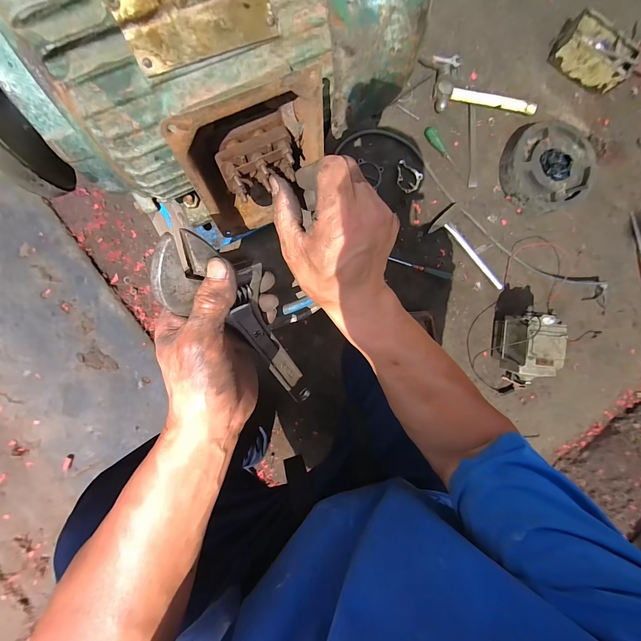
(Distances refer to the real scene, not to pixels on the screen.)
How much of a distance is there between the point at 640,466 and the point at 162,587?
120.6 centimetres

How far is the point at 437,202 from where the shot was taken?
0.84 m

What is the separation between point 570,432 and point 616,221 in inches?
27.65

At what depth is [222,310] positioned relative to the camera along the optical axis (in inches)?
7.65

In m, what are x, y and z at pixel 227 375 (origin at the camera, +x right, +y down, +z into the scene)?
(-0.063, 0.038, 0.195)

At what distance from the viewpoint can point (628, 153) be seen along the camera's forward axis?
3.151 ft

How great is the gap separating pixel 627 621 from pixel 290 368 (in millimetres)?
298

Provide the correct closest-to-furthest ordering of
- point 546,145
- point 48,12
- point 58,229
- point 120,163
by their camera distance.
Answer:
point 48,12
point 120,163
point 58,229
point 546,145

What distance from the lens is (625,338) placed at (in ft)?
2.98

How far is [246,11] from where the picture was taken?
161 mm

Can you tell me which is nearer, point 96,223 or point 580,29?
point 96,223

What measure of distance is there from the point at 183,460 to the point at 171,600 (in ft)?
0.40

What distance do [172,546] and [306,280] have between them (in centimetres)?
22.2

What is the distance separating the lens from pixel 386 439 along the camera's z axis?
19.52 inches

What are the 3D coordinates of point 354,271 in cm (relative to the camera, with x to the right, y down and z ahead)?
(2.5, -3.7, 21.6)

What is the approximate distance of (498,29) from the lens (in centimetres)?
88.1

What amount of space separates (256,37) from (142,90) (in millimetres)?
73

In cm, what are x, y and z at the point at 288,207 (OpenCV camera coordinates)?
(-2.4, -8.6, 21.8)

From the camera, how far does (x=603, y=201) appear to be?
95.0 cm

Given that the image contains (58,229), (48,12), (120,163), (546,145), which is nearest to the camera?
(48,12)

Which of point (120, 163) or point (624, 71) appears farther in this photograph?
point (624, 71)

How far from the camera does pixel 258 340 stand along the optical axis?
0.28m

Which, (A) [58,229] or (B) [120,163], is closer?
(B) [120,163]
